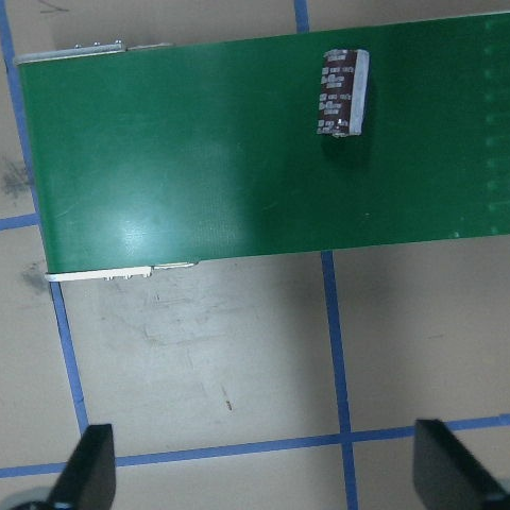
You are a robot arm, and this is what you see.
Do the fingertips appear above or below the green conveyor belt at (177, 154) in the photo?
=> The fingertips appear below the green conveyor belt at (177, 154) in the photo.
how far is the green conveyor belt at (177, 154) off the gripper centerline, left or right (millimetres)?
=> Just about 44 mm left.
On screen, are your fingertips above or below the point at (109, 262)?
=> The fingertips appear below the point at (109, 262) in the picture.
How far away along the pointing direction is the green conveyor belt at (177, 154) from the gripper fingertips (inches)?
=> I'd say 8.0 in.
